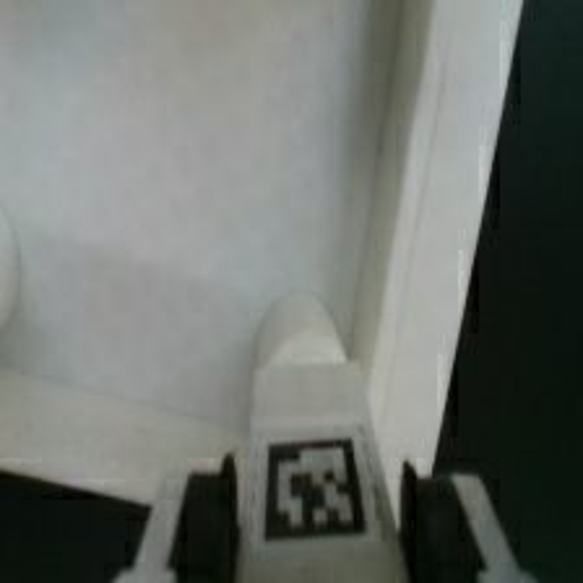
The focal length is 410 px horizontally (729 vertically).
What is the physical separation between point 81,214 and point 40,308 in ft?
0.08

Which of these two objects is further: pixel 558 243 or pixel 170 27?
pixel 558 243

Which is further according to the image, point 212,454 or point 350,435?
point 212,454

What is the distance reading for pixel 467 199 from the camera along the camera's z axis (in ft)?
0.42

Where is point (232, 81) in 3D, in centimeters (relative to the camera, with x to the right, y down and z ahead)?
(-2.1, -3.9, 13.9)

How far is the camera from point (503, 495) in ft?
0.60

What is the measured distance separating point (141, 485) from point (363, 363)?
76 millimetres

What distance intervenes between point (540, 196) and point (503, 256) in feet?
0.06

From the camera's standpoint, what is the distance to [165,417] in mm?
152

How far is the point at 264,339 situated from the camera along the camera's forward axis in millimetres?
147

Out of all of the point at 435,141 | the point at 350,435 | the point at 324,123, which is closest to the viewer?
the point at 350,435

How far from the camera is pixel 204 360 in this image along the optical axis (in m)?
0.15

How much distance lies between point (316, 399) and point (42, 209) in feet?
0.34

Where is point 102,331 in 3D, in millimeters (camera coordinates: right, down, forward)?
(-69, 9, 147)

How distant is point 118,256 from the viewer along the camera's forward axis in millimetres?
144

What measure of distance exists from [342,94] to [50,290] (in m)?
0.11

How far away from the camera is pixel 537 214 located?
0.532 feet

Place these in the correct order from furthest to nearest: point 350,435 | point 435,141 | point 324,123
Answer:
point 324,123 → point 435,141 → point 350,435

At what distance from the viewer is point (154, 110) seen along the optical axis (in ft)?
0.45

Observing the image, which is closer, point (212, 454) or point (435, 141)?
point (435, 141)

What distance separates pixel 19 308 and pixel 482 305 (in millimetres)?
172

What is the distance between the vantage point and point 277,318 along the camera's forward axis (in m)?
0.15

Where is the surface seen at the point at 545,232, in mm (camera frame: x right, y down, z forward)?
(99, -12, 164)
